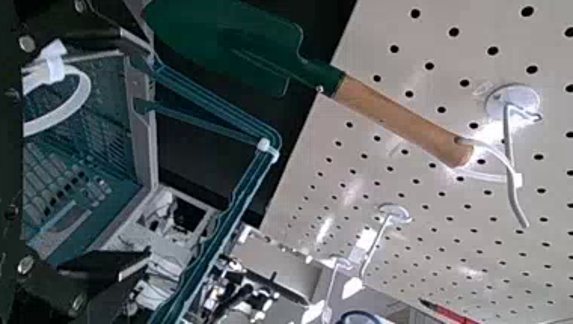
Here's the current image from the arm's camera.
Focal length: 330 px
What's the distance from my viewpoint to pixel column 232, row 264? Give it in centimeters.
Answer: 45.9 cm
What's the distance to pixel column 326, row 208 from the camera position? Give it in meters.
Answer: 0.421 m
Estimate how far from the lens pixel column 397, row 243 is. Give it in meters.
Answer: 0.417 m
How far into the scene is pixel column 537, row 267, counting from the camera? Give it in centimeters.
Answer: 34.7 cm
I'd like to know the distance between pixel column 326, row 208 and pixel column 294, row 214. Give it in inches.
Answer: 2.2 in
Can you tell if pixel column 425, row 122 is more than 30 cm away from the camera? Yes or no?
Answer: No
